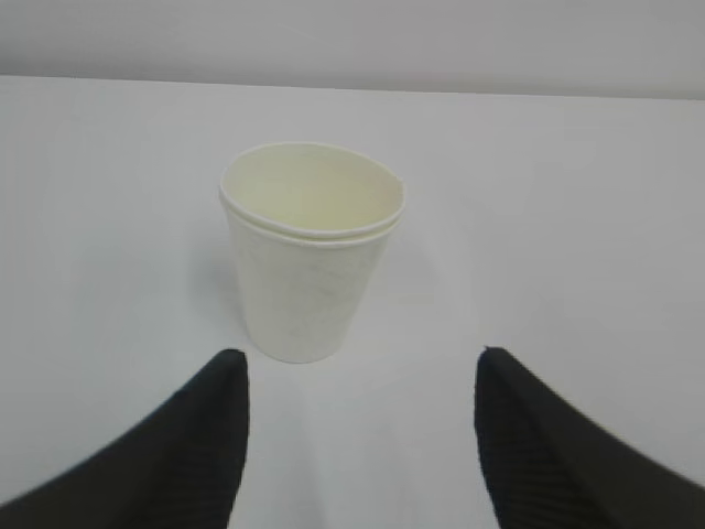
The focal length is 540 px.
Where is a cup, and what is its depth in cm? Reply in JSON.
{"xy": [314, 208], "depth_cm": 26.3}
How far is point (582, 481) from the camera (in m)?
0.070
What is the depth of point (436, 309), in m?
0.296
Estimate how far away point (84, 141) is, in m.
0.367
